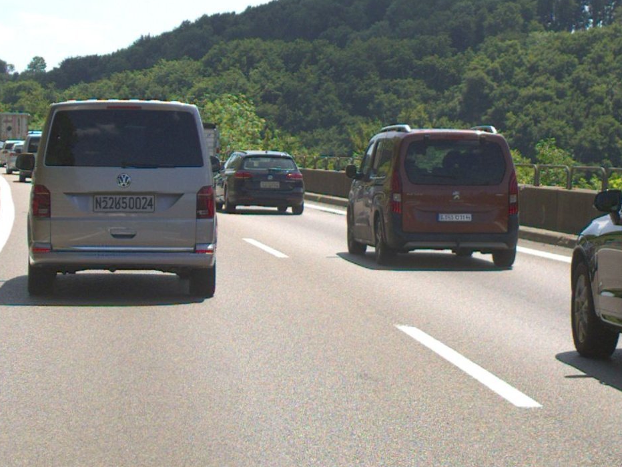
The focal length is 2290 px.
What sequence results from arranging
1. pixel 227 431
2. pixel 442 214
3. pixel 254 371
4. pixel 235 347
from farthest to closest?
1. pixel 442 214
2. pixel 235 347
3. pixel 254 371
4. pixel 227 431

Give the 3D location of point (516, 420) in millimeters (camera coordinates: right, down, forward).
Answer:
(1151, 1038, 12914)

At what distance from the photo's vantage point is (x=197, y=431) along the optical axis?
492 inches

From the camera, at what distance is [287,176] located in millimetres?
51519

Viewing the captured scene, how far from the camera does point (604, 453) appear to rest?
1167 cm

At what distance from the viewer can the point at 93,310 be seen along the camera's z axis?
20.6 metres

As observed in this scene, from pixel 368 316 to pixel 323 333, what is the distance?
2.11 m

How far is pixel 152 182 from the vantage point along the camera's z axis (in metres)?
21.3

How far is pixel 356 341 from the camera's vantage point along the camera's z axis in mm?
17999

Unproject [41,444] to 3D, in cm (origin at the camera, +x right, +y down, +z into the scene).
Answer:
(-136, 106, 1154)

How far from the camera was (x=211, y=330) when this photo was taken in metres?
18.9

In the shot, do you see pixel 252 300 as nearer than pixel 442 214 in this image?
Yes

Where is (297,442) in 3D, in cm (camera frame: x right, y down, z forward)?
(-7, 107, 1182)

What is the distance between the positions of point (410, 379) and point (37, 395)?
267cm

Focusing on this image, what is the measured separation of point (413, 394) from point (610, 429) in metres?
1.73

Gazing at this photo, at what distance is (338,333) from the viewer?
18.7 meters

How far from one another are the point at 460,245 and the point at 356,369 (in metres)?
13.1

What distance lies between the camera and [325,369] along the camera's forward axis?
51.6ft

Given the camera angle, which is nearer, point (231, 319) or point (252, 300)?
point (231, 319)

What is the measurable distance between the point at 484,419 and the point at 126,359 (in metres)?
4.26

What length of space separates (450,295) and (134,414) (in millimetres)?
11162

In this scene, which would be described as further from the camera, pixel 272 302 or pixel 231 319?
pixel 272 302

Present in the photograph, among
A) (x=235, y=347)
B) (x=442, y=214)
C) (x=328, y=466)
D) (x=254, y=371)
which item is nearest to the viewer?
(x=328, y=466)
